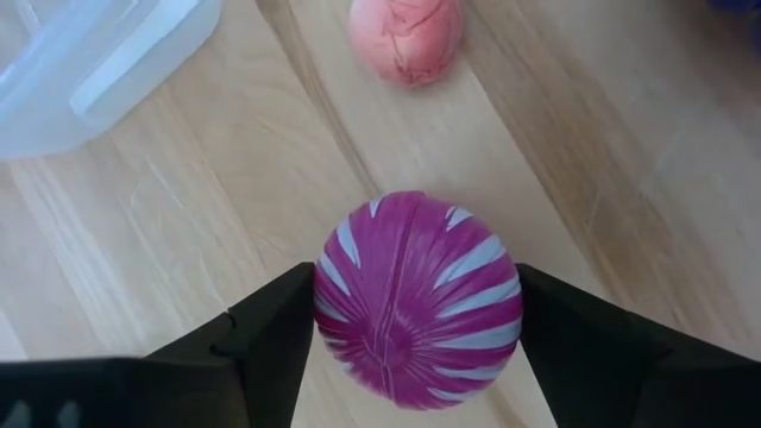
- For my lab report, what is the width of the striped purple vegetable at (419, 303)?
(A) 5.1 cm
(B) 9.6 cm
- A
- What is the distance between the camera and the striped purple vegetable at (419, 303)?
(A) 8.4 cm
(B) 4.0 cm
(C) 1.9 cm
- A
